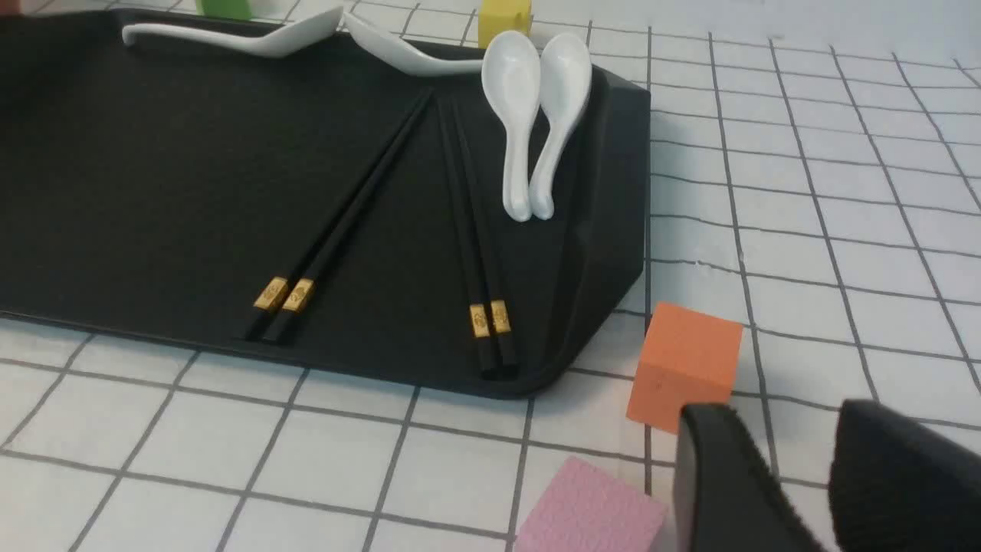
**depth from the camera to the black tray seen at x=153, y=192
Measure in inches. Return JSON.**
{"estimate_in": 14.6}

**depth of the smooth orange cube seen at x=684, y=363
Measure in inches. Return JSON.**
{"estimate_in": 10.4}

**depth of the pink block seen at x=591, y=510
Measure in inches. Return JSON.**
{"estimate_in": 8.7}

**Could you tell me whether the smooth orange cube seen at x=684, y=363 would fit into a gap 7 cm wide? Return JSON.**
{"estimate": true}

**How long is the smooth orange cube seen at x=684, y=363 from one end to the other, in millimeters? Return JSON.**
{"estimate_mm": 49}

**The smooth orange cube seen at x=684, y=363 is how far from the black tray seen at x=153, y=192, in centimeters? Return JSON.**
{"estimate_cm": 28.6}

